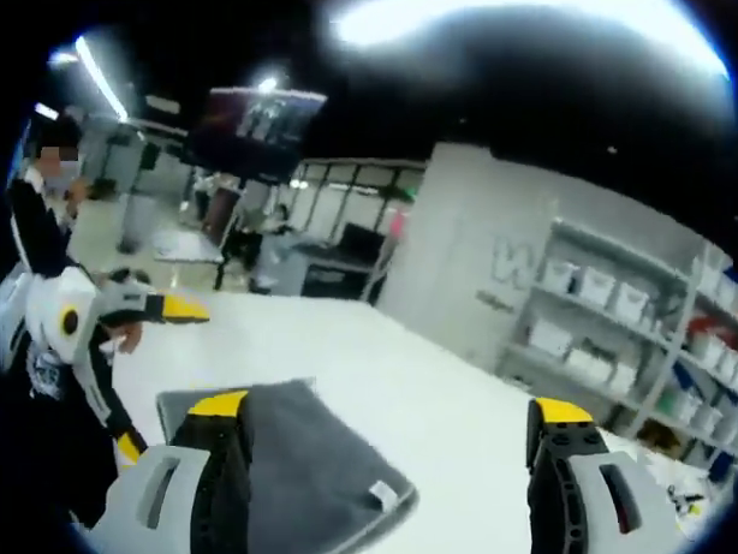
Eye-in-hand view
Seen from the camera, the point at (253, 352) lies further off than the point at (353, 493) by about 0.3 meters.
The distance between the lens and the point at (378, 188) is 4.4 meters.
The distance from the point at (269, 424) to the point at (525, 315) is 2.6 meters.
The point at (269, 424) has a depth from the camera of 0.4 meters.
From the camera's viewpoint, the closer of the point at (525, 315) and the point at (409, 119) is the point at (525, 315).
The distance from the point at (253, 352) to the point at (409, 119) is 3.2 meters.
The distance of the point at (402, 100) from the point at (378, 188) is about 2.0 meters.
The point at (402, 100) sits 2.4 meters from the camera.
